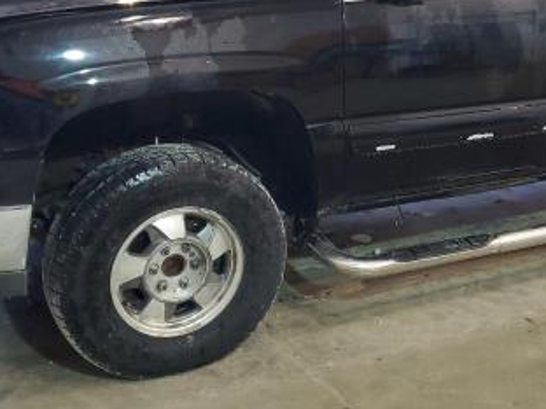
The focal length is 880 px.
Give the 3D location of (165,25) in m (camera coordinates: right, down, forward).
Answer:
(-0.33, -0.55, 2.68)

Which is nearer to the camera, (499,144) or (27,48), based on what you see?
(27,48)

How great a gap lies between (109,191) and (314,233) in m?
0.88

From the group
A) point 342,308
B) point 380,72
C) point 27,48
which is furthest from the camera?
point 342,308

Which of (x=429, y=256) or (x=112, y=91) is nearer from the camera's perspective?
(x=112, y=91)

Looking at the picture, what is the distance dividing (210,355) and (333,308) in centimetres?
67

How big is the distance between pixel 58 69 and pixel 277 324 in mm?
1381

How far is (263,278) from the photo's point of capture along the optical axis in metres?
3.08

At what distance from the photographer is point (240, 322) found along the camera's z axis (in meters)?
3.11

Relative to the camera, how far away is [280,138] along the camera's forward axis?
309 centimetres

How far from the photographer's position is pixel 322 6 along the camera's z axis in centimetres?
288

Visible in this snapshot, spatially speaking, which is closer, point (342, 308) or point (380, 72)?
point (380, 72)

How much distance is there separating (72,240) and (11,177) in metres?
0.28

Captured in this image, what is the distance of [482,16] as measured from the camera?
3161mm

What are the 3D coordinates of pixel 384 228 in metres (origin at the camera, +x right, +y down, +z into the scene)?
(0.55, 0.12, 4.37)

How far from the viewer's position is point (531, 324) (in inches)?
136

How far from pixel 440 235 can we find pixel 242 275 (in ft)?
4.96

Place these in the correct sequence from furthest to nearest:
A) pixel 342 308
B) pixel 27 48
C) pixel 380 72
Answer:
pixel 342 308, pixel 380 72, pixel 27 48

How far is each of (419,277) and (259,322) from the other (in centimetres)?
89

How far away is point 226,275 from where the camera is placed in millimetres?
3067

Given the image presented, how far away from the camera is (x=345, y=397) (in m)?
2.96

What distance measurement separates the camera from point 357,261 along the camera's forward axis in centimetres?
317

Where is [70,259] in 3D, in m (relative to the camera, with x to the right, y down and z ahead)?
(-0.62, 0.17, 2.80)
